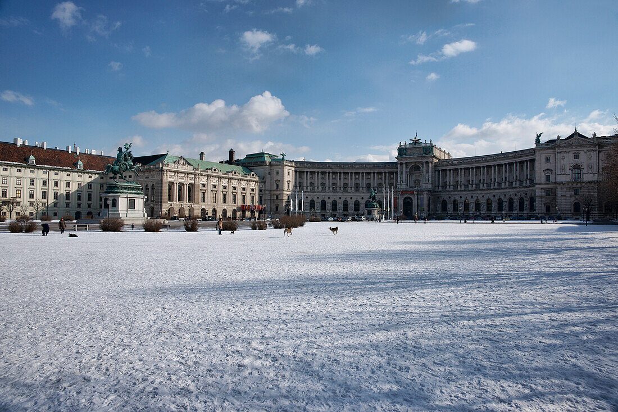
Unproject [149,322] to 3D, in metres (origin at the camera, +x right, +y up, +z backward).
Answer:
(-2.73, -1.99, -6.59)

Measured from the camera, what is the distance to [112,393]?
167 inches

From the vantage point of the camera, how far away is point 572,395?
4176 millimetres

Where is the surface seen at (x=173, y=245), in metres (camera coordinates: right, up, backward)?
(-7.18, -2.09, -20.50)

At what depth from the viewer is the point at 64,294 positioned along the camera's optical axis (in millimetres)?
8586

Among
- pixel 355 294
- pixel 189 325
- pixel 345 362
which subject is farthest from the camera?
pixel 355 294

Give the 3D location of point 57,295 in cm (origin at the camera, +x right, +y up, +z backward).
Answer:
(-548, -196, -841)

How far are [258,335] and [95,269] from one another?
8.40 m

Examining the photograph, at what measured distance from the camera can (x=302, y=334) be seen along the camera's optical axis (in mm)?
6012

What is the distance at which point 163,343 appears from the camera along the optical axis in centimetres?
563

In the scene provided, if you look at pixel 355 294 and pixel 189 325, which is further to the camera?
pixel 355 294

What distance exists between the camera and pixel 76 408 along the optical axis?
156 inches

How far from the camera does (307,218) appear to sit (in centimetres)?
7731

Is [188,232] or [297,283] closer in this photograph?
[297,283]

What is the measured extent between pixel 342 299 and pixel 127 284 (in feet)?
17.9

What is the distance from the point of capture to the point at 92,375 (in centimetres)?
466

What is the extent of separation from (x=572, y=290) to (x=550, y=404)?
238 inches

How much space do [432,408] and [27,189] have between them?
3432 inches

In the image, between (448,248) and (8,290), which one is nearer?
(8,290)

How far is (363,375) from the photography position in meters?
4.63

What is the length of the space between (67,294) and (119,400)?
554 centimetres

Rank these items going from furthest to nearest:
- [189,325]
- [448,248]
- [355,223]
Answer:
1. [355,223]
2. [448,248]
3. [189,325]

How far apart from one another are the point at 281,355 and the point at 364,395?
139 centimetres
